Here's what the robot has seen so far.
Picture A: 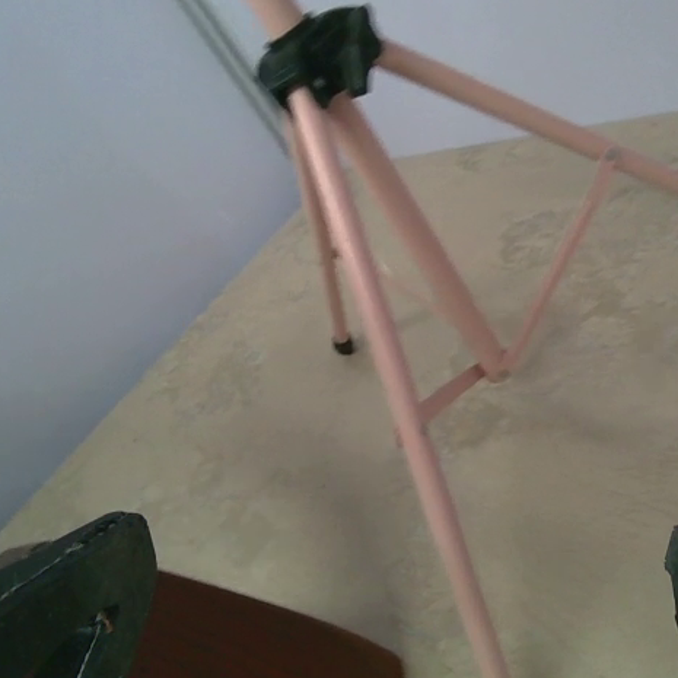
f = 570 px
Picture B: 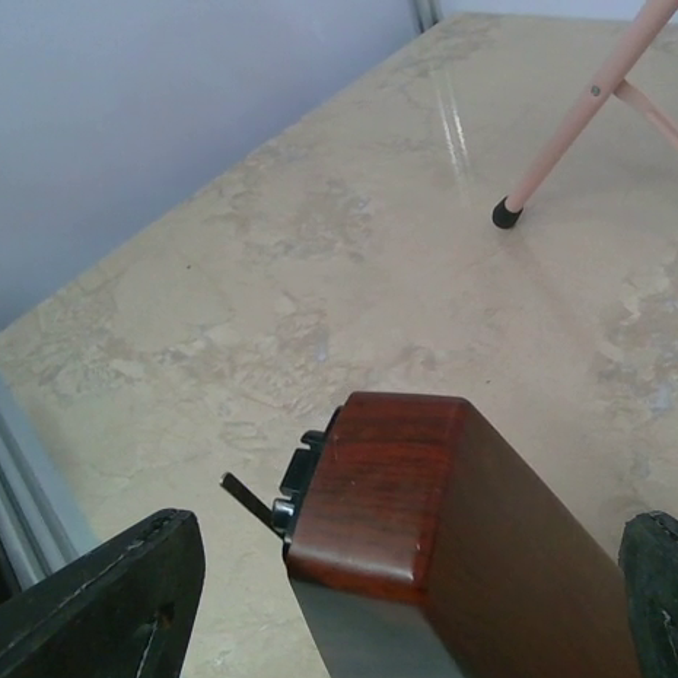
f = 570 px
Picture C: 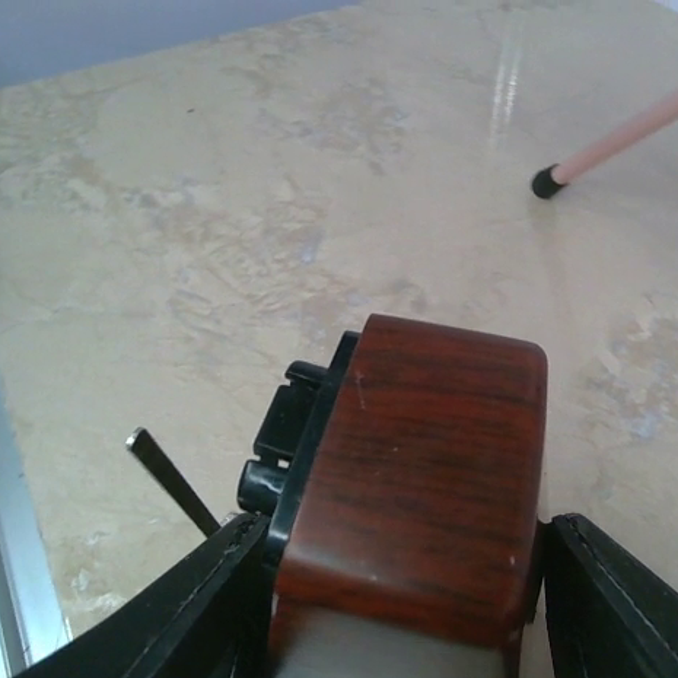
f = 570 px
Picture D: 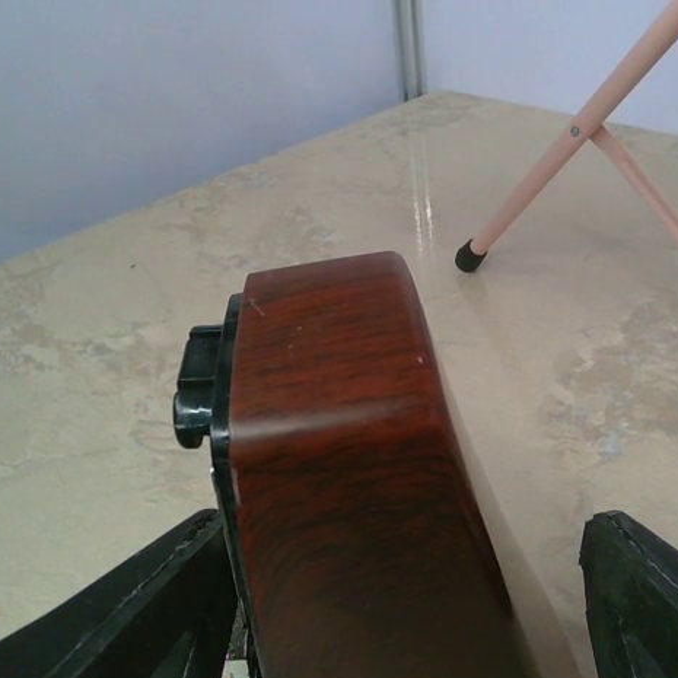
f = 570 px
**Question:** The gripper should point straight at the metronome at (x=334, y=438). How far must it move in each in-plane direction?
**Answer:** The move is 0.008 m to the left and 0.035 m up.

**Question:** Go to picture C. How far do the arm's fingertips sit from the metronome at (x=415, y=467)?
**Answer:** Looks like 0.034 m.

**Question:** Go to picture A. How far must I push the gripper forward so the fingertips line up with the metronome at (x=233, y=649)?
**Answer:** Around 0.090 m forward.

